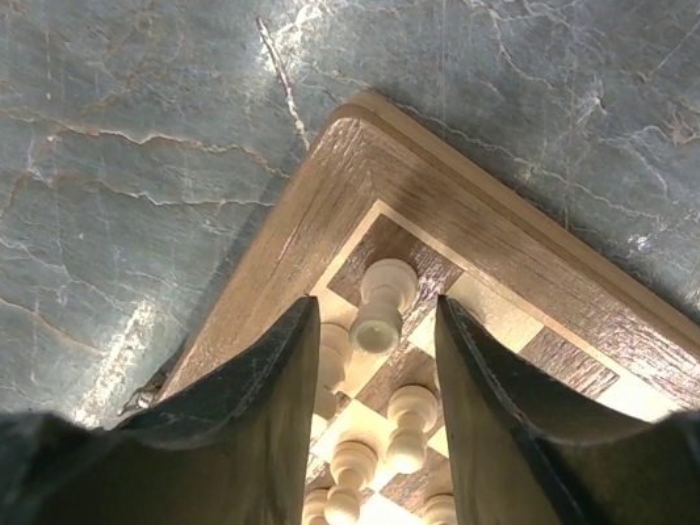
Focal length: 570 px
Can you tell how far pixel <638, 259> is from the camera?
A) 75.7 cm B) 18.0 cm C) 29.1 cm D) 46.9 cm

B

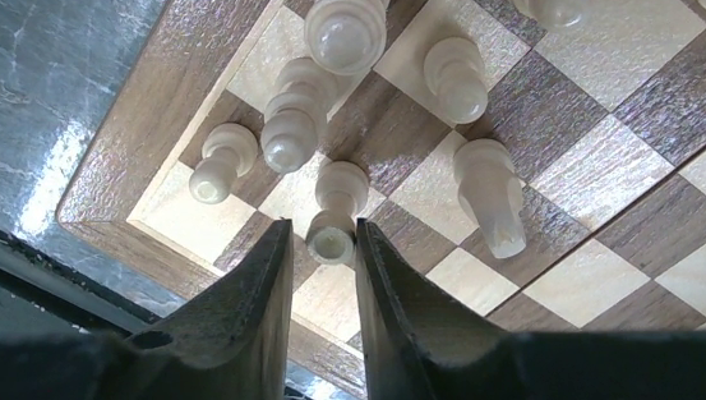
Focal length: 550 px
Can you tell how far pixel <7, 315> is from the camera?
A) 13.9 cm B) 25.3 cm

B

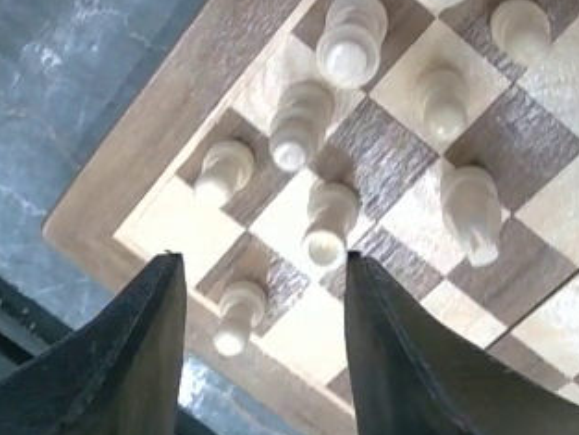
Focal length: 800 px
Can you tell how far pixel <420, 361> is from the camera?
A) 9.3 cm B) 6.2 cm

A

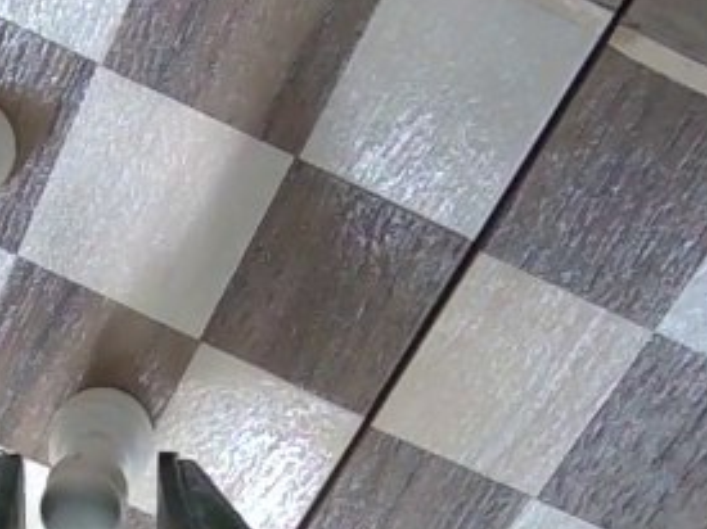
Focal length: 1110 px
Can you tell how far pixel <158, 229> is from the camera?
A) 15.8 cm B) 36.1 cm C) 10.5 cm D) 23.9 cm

A

